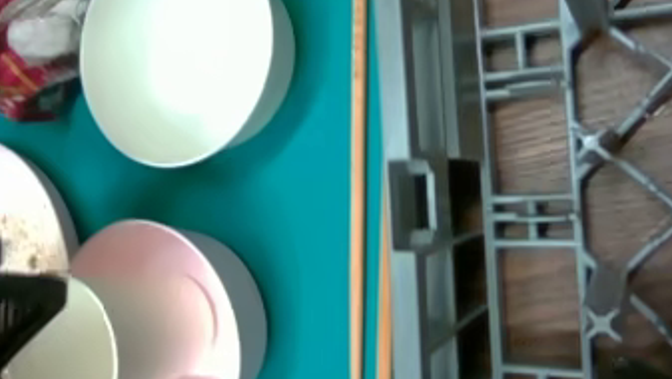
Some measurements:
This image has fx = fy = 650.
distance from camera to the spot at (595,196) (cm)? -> ~28.0 centimetres
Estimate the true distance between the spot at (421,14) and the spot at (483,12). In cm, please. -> ~8.0 centimetres
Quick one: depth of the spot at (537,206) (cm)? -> ~28.5 centimetres
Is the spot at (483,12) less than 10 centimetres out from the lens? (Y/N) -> N
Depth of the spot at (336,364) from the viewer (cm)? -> ~33.3 centimetres
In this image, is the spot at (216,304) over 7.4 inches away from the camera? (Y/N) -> Y
